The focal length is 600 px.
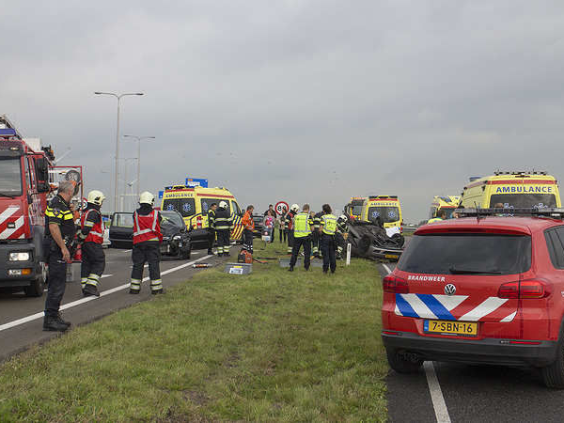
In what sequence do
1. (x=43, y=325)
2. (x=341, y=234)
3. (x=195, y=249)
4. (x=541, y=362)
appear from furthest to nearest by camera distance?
(x=195, y=249)
(x=341, y=234)
(x=43, y=325)
(x=541, y=362)

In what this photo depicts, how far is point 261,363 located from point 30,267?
5330 mm

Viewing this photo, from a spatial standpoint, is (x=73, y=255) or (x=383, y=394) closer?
(x=383, y=394)

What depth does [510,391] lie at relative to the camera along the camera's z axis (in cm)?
551

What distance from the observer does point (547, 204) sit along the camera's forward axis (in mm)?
16040

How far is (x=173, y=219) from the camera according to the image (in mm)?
20859

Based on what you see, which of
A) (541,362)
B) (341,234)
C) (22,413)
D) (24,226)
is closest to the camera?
(22,413)

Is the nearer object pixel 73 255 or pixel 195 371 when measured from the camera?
pixel 195 371

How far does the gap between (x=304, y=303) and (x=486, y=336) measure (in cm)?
550

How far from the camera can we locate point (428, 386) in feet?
18.6

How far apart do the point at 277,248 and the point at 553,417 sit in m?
22.6

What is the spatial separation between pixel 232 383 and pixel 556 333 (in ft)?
9.47

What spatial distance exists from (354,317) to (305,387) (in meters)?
3.74

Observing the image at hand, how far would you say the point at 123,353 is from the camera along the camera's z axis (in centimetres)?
613

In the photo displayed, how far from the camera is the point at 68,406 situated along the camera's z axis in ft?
14.4

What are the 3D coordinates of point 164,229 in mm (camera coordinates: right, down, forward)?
(-3747, 587, 18938)

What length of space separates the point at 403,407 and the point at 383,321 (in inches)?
38.6

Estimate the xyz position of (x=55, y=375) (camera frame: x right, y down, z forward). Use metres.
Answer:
(-1.98, 1.44, 5.15)

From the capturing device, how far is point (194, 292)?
1096 cm

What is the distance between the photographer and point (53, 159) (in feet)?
45.8

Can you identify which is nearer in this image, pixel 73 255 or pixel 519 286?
pixel 519 286

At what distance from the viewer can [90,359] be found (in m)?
5.80

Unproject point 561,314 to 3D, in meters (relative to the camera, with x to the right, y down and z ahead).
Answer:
(2.44, 0.90, 5.30)
